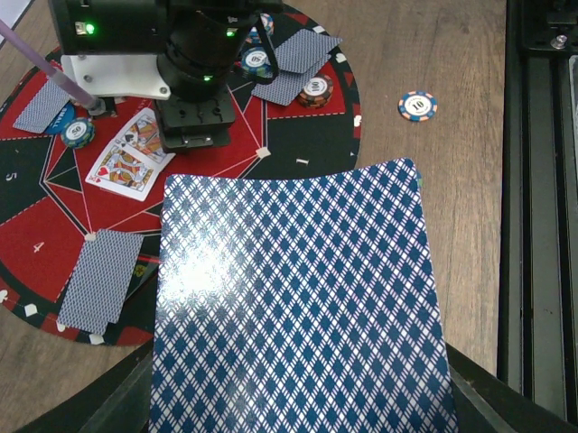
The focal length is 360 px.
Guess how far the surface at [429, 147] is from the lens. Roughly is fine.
Around 0.36 metres.

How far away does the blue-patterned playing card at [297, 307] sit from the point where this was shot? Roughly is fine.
Around 0.07 metres.

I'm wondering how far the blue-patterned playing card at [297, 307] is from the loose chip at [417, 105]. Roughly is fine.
Around 0.37 metres.

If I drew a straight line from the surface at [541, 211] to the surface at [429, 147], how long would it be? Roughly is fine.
Around 0.12 metres.

